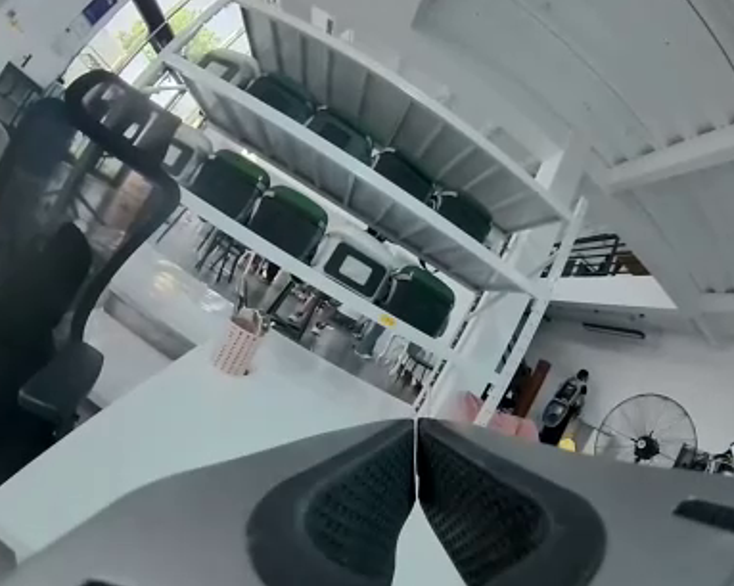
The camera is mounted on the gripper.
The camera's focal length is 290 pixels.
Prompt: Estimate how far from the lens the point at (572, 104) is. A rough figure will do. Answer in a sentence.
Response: The estimated depth of the point at (572, 104) from the camera is 1.58 m.

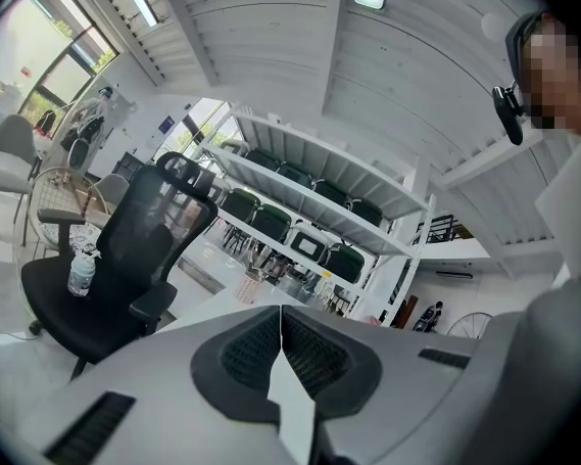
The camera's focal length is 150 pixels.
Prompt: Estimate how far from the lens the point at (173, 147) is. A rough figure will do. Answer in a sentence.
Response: The estimated depth of the point at (173, 147) from the camera is 3.96 m.

